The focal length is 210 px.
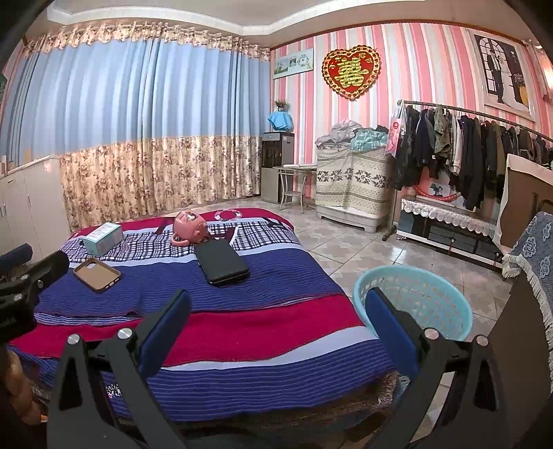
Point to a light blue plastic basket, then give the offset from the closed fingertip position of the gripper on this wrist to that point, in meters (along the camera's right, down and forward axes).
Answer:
(411,301), offset (0.319, 0.140, 0.283)

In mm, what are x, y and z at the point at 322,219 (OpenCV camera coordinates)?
(505, -79, 2360)

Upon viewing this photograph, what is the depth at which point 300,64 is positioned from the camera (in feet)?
8.128

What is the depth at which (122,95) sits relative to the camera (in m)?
1.582

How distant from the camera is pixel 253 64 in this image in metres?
2.613

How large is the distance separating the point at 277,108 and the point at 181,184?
1801 mm

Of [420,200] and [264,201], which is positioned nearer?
[420,200]

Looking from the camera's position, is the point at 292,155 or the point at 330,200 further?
the point at 292,155

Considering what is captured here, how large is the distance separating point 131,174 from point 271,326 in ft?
8.262

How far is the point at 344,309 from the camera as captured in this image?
30.6cm

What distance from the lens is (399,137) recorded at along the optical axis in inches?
60.50

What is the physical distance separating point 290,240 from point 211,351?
1.130 feet

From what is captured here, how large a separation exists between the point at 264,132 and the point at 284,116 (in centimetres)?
44.4

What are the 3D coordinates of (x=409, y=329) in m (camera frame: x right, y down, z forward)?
(0.053, 0.041, 0.066)

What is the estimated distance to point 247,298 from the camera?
326 millimetres

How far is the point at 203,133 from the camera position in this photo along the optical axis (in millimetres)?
2504

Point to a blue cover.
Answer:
[532,249]

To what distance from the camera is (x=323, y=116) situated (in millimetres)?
2524

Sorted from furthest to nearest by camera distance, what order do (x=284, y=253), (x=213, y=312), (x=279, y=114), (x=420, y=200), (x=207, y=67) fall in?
(x=279, y=114)
(x=207, y=67)
(x=420, y=200)
(x=284, y=253)
(x=213, y=312)
